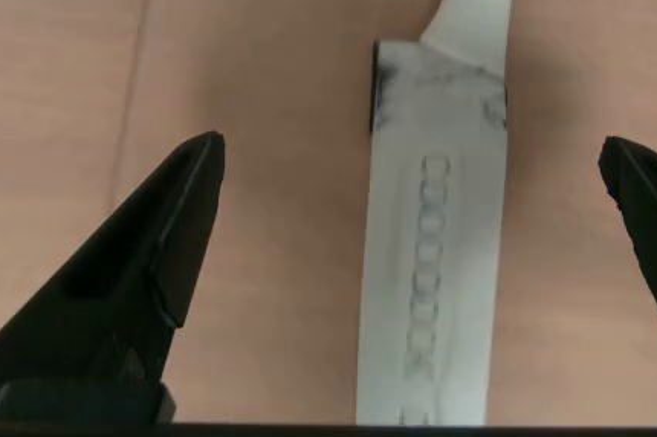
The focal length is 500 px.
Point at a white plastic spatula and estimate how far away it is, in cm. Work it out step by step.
Location: (437, 84)
Edges: (373, 149), (504, 161)
Span in the image = √((504 - 373)² + (161 - 149)²) = 132 px
True span ≈ 4.6 cm
Depth = focal length × true span / span in the image = 500 × 4.6 / 132 = 17.4 cm
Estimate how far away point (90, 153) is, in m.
0.18
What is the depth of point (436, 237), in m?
0.17
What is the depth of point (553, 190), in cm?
18.8
